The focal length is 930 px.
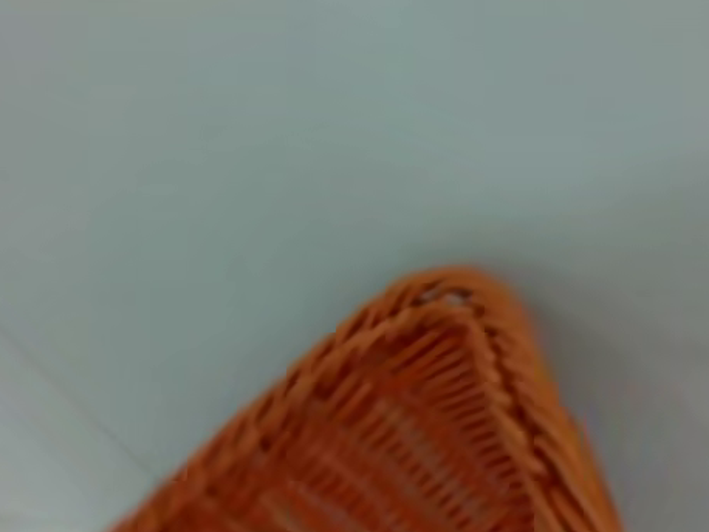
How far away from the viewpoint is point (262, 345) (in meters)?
0.332

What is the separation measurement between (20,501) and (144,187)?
341 millimetres

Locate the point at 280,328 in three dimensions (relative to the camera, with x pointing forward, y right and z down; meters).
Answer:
(0.320, -0.025, 0.021)

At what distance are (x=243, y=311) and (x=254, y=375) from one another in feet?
0.130

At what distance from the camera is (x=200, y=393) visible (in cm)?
37.7

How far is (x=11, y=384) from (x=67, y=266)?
12.2 cm

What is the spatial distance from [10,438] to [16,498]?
8.7cm

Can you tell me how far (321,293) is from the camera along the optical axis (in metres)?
0.297

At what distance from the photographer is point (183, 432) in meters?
0.410

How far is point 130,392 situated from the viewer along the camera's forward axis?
1.307 feet

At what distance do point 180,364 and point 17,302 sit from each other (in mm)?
70

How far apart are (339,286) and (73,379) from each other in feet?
0.562

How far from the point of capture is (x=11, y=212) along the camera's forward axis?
32.8cm

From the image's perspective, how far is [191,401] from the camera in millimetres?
385

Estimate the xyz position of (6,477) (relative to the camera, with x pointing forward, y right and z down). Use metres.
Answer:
(0.537, -0.193, 0.118)

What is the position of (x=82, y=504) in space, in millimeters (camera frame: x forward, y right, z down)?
(526, -148, 131)

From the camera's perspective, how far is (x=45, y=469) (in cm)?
50.6

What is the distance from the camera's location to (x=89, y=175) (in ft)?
0.967
